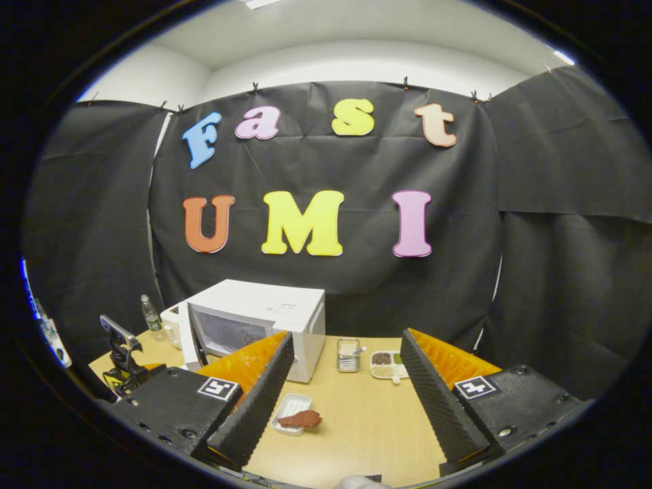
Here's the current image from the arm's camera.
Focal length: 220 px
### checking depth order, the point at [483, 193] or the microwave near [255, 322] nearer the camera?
microwave near [255, 322]

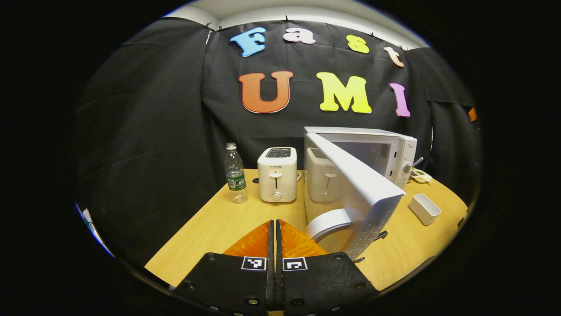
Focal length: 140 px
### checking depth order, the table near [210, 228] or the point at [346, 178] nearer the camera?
point at [346, 178]

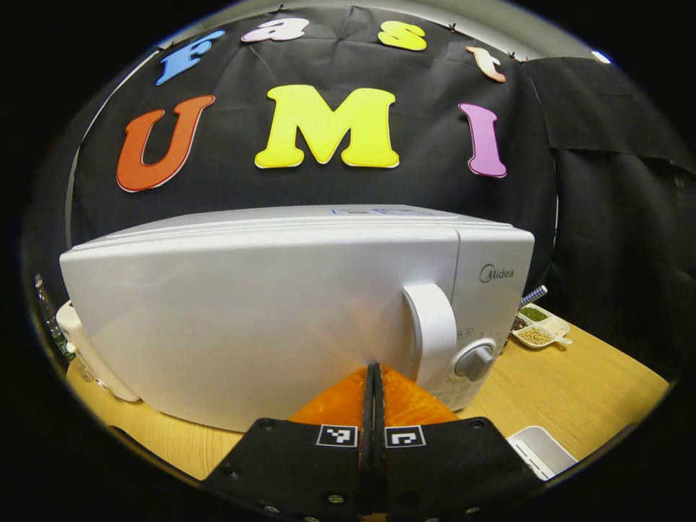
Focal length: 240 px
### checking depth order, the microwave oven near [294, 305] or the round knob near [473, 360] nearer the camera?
microwave oven

